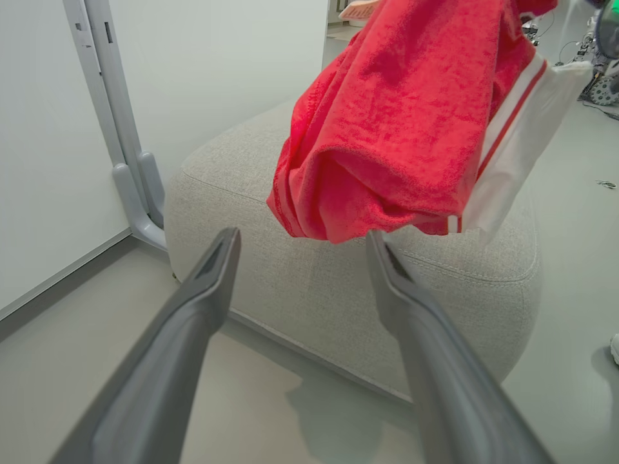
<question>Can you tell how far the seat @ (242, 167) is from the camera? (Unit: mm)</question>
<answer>459 mm.</answer>
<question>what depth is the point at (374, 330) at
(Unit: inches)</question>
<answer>15.8 in.</answer>
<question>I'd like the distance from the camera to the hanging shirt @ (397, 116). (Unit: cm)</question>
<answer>15.9 cm.</answer>
